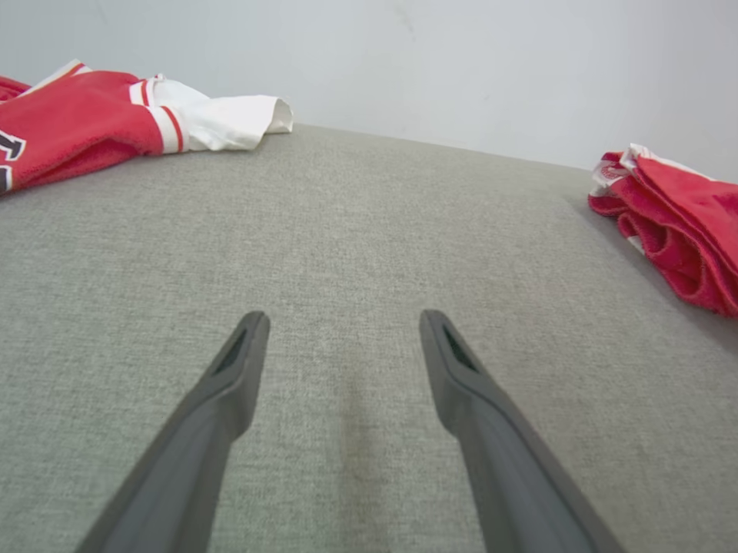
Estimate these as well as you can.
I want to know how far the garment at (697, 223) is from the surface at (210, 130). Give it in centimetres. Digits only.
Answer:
30.6
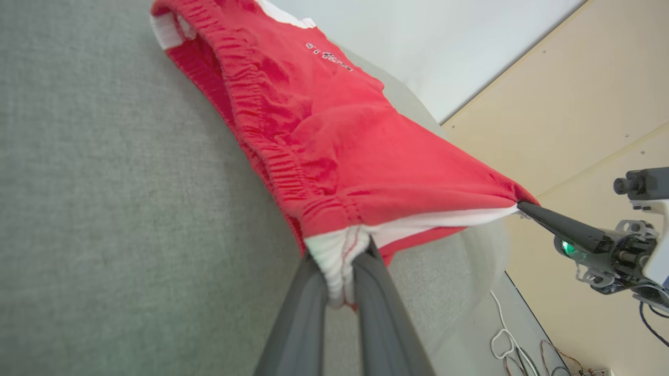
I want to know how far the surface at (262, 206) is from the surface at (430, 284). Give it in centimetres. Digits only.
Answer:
14.4
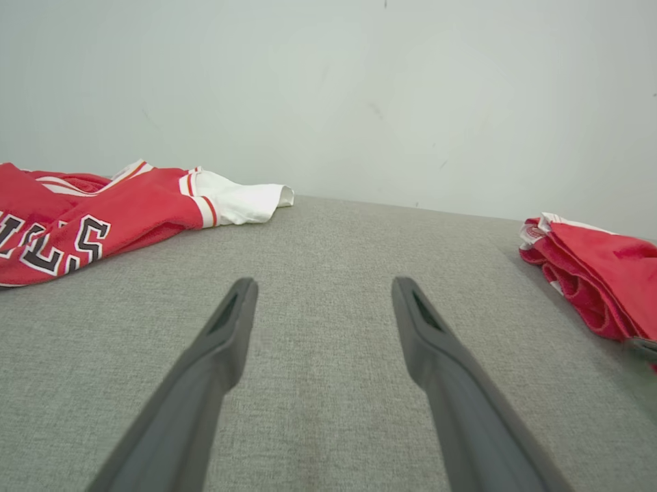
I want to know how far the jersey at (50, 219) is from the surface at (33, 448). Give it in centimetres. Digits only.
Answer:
17.9
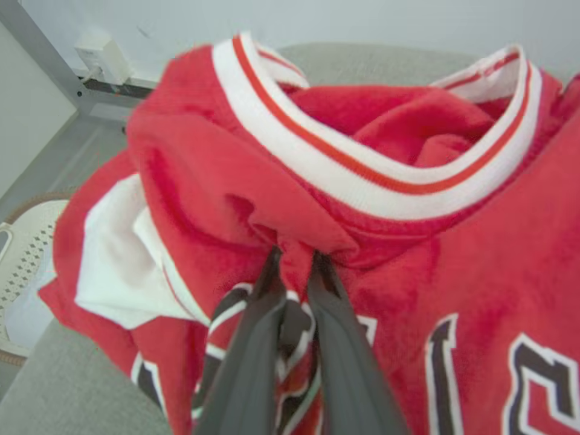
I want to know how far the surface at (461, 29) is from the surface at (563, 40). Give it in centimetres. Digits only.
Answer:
11.5
